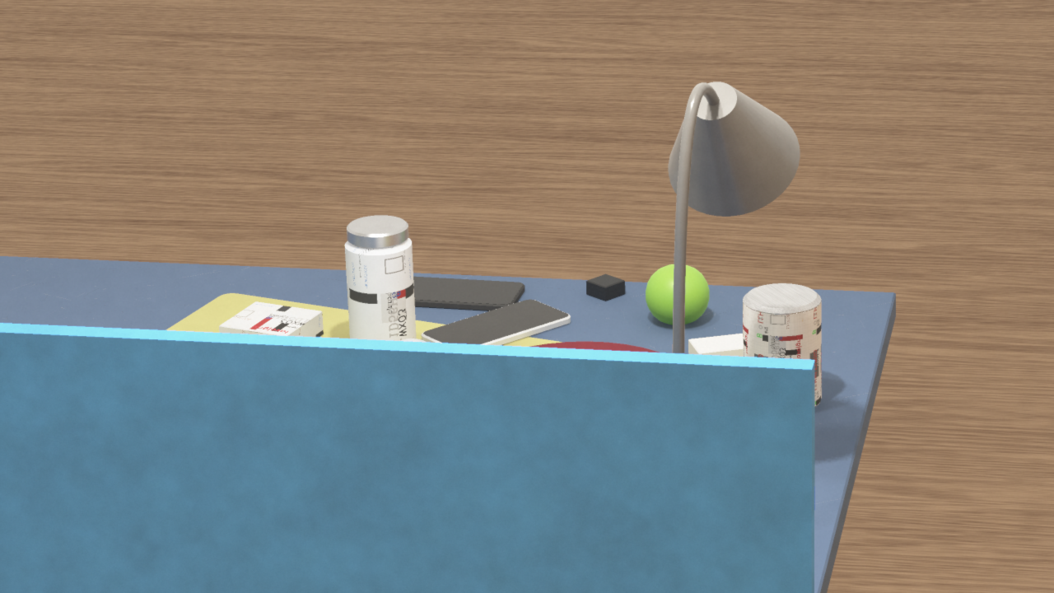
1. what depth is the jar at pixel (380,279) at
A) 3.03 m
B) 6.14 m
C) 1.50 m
A)
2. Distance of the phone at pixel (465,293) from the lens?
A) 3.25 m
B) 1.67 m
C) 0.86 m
A)
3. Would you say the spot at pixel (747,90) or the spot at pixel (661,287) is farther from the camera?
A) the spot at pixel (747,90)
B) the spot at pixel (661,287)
A)
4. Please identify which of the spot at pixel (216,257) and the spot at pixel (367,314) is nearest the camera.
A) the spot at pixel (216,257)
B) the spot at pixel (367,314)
B)
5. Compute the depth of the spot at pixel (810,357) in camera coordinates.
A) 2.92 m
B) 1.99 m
A)
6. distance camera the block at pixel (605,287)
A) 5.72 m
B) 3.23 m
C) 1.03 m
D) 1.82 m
B)
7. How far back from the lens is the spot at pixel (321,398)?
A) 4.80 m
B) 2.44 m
B)
